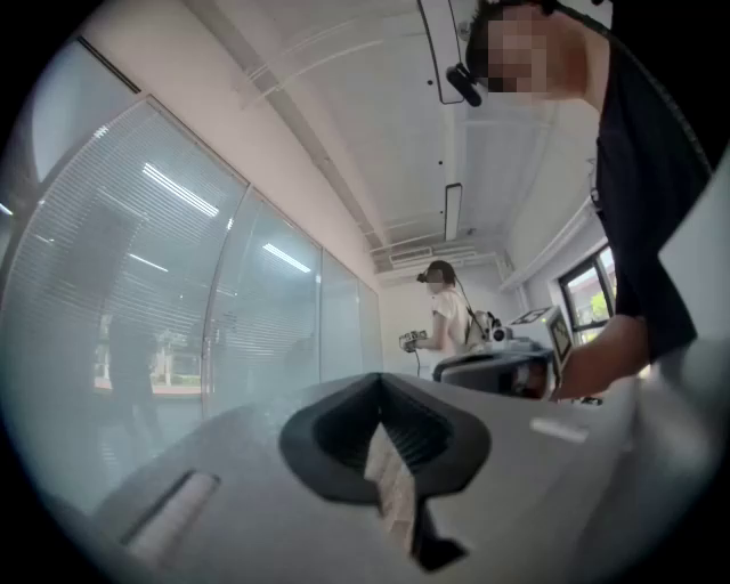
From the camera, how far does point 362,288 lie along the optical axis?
273.5cm

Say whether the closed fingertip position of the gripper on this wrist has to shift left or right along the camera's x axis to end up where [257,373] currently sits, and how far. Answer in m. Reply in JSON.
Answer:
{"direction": "left", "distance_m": 0.677}

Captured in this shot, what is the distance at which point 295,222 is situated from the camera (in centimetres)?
149.3

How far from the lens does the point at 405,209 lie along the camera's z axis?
2.694m

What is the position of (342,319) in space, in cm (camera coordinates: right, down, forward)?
(-30.3, 35.6, 198.1)

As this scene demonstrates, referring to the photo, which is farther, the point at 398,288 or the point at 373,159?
the point at 398,288

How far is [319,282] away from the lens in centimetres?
169.6

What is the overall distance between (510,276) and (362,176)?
2.904 m

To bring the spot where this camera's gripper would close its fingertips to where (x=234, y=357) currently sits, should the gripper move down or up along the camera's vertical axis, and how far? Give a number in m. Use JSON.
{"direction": "down", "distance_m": 0.319}

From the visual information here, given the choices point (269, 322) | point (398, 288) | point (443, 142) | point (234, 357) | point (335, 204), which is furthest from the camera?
point (398, 288)

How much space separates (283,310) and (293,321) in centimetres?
12.5

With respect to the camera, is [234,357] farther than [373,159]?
No

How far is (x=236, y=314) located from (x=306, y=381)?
75.6 centimetres

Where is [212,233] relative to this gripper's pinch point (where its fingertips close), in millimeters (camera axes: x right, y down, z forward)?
(-889, -373, 639)

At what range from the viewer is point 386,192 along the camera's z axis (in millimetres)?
2386

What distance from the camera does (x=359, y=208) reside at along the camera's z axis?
106.72 inches

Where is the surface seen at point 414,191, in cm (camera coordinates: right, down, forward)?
(70.0, -150.6, 236.7)

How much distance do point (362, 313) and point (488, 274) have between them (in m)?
2.642

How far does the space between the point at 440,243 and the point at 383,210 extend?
139.3cm

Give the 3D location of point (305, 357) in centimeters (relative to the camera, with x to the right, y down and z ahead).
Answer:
(-51.2, 54.9, 128.6)

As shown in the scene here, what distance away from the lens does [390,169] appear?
2.051 metres

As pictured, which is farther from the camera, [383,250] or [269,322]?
[383,250]

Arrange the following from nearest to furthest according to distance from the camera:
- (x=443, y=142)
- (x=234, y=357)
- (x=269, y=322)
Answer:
(x=234, y=357), (x=269, y=322), (x=443, y=142)

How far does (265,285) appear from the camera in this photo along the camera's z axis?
1076 millimetres

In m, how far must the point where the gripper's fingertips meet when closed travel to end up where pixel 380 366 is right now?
2.935

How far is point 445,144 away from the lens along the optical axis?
164.8 centimetres

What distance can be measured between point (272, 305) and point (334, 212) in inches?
67.92
